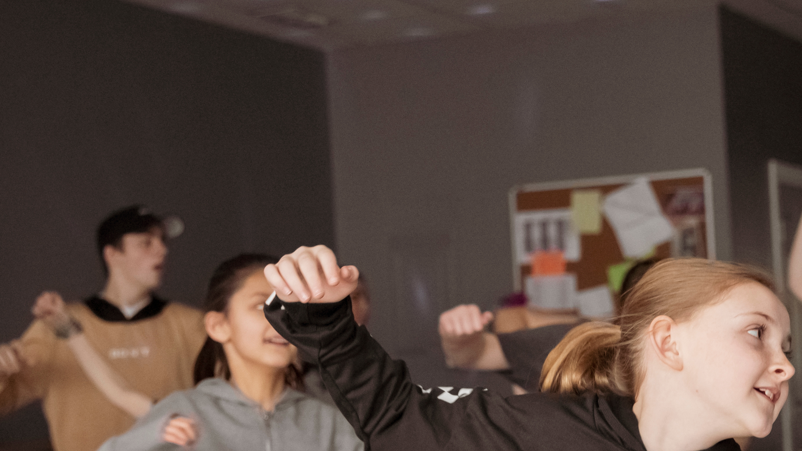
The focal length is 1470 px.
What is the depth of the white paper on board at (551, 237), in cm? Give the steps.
Edges: (513, 236), (580, 236)
Physical size ≈ 30.7 cm
Size in pixels = 580 − 513 = 67 px
Depth = focal length × physical size / size in pixels = 1470 × 30.7 / 67 = 673.6 cm
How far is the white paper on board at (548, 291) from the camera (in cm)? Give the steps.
Edges: (524, 290), (576, 290)
Physical size ≈ 24.2 cm
Size in pixels = 576 − 524 = 52 px
Depth = focal length × physical size / size in pixels = 1470 × 24.2 / 52 = 684.1 cm
